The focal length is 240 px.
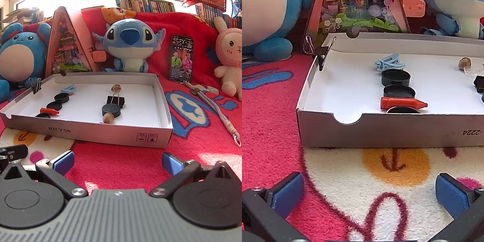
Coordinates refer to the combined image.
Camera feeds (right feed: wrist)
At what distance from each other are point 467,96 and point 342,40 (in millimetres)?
206

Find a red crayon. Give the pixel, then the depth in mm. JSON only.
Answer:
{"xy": [402, 102], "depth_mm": 227}

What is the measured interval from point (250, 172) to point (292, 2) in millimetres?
268

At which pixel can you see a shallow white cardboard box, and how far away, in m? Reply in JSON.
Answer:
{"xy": [437, 131], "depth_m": 0.179}

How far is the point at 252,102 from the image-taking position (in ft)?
0.80

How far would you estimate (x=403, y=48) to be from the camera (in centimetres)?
36.4

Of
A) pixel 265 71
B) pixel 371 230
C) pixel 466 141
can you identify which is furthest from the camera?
pixel 265 71

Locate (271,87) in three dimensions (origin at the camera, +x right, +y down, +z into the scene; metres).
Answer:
(-0.109, -0.040, 0.270)

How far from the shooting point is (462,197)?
0.11 meters

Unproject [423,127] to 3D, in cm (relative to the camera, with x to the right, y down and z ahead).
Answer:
(4.6, 0.4, 17.6)

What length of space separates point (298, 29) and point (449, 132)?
0.999 feet

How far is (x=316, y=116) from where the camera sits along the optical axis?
0.555ft

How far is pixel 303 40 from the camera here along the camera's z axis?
0.36 m

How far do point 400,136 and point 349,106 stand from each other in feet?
0.24

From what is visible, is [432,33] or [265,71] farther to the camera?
[432,33]

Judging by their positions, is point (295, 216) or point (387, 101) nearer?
point (295, 216)

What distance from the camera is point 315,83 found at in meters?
0.24

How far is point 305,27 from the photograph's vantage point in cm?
35.6

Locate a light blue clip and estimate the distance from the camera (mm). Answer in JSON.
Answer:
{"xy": [389, 61], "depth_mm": 307}

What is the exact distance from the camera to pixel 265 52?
338 mm
